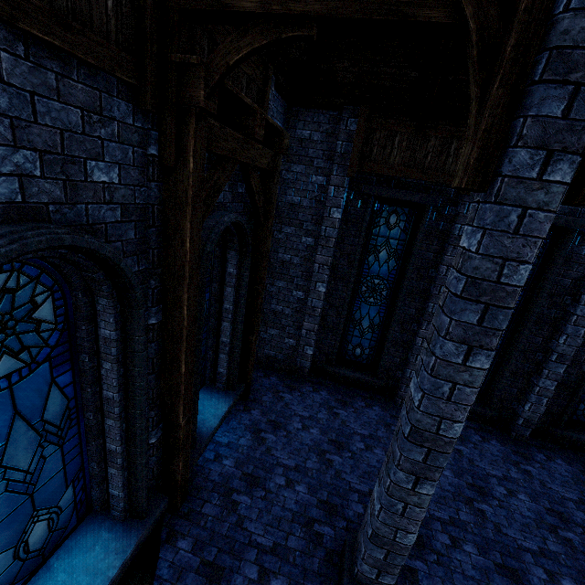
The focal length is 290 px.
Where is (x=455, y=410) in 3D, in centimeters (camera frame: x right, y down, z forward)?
(160, 116, 287)

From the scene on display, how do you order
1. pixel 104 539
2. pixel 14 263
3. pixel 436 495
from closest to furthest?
pixel 14 263 < pixel 104 539 < pixel 436 495

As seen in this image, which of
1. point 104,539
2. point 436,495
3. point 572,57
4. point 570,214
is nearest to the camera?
point 572,57

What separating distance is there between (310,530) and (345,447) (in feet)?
6.60

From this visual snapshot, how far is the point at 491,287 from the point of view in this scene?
2488 millimetres

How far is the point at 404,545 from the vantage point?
3480 mm

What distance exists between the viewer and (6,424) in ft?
8.71

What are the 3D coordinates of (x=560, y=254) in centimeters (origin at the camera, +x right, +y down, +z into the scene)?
(594, -84, 648)

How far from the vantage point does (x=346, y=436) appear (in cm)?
695

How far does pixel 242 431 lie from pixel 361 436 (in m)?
2.83

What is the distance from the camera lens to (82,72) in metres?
2.21

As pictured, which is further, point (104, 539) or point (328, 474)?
point (328, 474)

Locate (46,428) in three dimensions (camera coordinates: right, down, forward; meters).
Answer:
(-2.57, 1.42, 3.05)

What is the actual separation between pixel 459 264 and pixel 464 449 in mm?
6621

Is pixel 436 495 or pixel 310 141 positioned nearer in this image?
pixel 436 495

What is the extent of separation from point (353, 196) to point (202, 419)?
6092mm

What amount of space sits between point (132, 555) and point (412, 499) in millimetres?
3627

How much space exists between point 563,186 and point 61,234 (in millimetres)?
3686

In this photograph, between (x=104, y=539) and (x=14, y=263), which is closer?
(x=14, y=263)

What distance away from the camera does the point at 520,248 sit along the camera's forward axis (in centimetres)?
236

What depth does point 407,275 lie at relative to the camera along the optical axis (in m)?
7.38

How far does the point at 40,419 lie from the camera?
2.97m

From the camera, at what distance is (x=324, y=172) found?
278 inches
